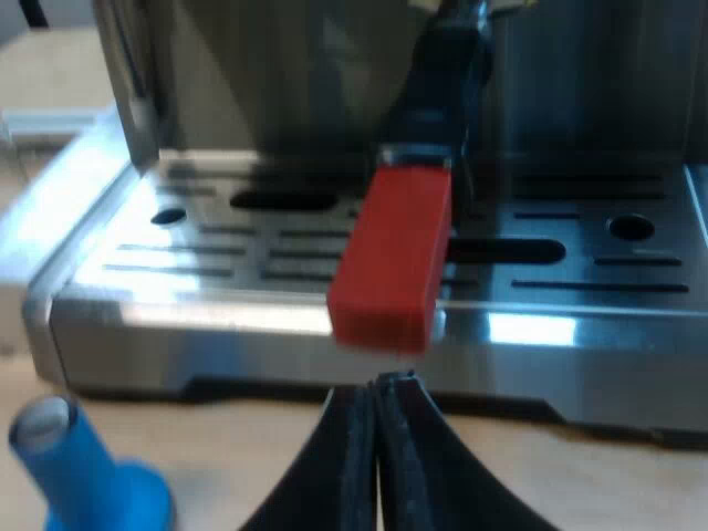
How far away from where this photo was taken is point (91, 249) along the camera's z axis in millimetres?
334

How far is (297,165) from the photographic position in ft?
1.220

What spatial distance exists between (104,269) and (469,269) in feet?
0.557

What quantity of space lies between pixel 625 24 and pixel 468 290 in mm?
141

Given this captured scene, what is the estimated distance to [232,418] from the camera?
0.316 meters

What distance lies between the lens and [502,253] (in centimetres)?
30.3

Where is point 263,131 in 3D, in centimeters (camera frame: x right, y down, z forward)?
(-5.5, -8.1, 37.2)

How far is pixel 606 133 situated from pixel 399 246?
0.739ft

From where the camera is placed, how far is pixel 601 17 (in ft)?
0.996

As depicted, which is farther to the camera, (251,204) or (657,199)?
(251,204)

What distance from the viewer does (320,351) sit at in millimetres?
282

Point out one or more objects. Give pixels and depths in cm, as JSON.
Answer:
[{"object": "blue tamper", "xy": [90, 476], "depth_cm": 24.4}, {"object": "slotted steel drip tray", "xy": [221, 260], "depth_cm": 31.5}, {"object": "espresso machine", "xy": [276, 66], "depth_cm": 34.8}, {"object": "portafilter handle", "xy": [443, 83], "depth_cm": 19.3}]

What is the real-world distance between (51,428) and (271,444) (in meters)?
0.098

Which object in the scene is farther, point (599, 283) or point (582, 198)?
point (582, 198)

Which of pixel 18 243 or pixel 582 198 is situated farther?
pixel 18 243

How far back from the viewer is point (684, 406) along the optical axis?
25.6 cm

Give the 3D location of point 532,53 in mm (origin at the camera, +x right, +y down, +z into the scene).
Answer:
(79, -105, 319)

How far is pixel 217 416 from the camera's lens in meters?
0.318
